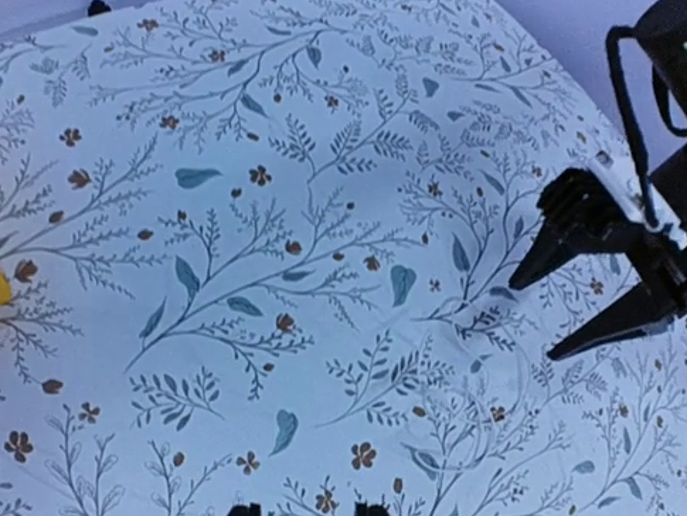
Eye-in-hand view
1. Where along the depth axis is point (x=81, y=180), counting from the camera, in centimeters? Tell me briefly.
Along the camera's viewing axis, point (x=81, y=180) is 29 cm out.
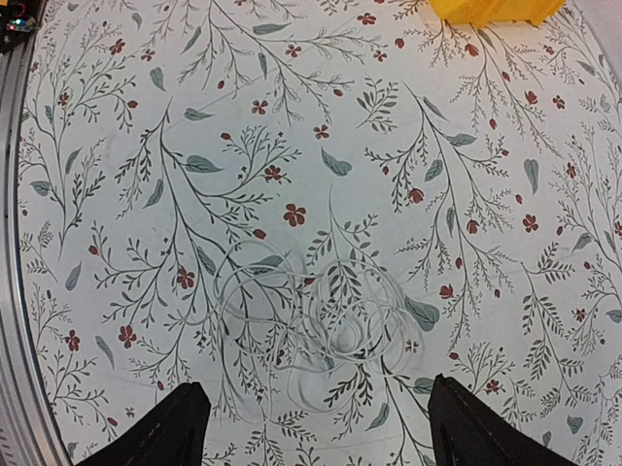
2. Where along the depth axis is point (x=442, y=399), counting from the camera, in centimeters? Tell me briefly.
Along the camera's viewing axis, point (x=442, y=399) is 8 cm out.
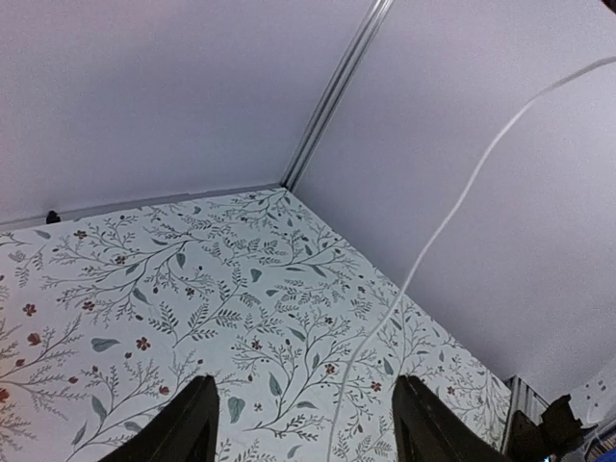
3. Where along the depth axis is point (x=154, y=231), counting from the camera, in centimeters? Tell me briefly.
Along the camera's viewing axis, point (x=154, y=231) is 47 cm out.
